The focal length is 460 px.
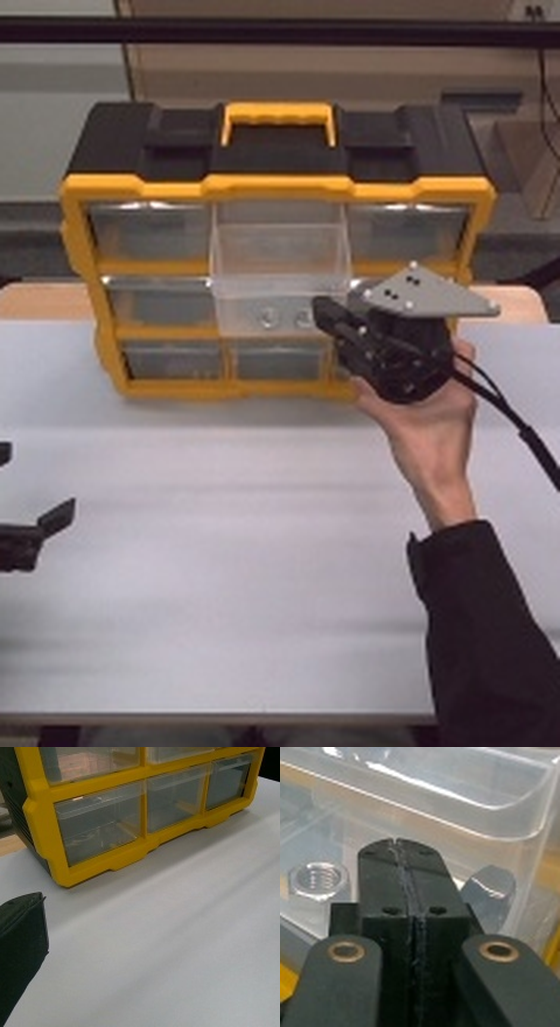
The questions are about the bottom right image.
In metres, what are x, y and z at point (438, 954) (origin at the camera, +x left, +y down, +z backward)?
(-0.003, 0.012, -0.088)

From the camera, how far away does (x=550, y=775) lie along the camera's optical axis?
76mm

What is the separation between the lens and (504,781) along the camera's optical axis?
80 mm

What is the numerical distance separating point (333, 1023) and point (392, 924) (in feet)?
0.09

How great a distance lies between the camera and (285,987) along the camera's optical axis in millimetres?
360

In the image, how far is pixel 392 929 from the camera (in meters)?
0.09

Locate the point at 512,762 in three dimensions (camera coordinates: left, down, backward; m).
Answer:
(-0.015, -0.021, -0.078)

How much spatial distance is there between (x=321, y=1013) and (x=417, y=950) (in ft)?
0.10

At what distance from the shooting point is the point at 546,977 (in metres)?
0.07

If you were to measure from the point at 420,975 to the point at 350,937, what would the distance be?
0.057 ft

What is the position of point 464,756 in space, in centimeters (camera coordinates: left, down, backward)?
(-0.8, -2.3, -8.1)

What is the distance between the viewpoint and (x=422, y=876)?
10.3 cm

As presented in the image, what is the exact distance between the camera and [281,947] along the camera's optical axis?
36.3 centimetres

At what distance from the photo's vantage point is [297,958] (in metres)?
0.35

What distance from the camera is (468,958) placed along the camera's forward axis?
77mm

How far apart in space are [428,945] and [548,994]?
0.081ft
